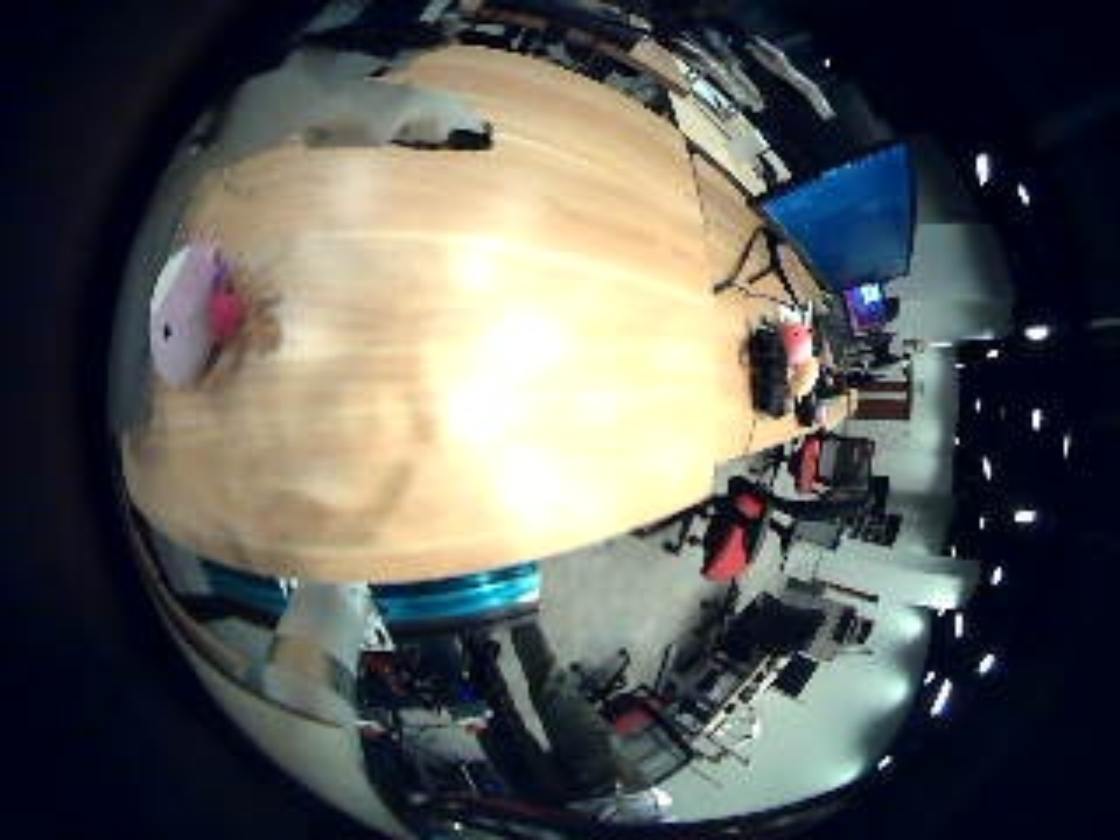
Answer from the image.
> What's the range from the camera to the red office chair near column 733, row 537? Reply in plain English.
Close to 0.853 meters.
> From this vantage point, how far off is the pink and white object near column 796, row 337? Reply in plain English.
It's 0.559 meters away.
